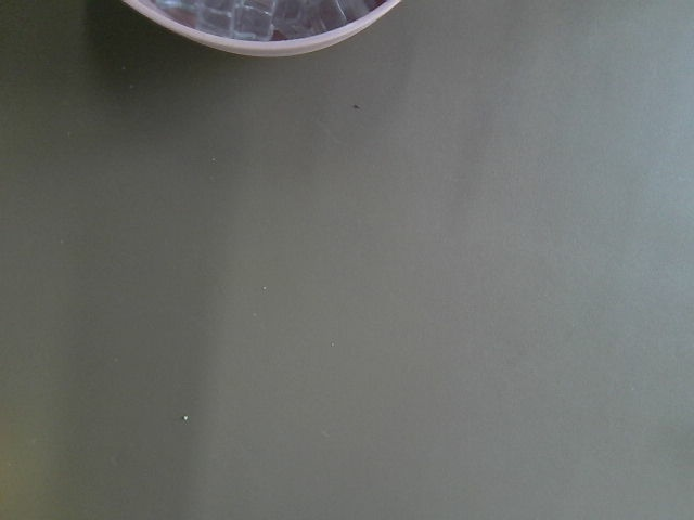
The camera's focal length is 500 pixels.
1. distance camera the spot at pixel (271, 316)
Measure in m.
0.337 m.
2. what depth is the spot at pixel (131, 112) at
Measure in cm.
31.7 cm.
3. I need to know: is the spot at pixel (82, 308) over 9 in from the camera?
Yes.
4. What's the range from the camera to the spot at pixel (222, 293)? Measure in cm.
33.2 cm.
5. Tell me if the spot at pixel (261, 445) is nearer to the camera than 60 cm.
Yes.
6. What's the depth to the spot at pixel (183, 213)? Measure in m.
0.325 m.
